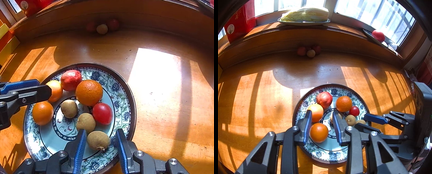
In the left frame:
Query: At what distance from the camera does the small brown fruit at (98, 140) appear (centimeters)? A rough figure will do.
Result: I'd estimate 11 cm.
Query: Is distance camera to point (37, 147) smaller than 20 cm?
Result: Yes.
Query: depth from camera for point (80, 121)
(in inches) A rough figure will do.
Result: That's 5 in.
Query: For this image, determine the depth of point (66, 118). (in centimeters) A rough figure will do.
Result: Looks like 16 cm.
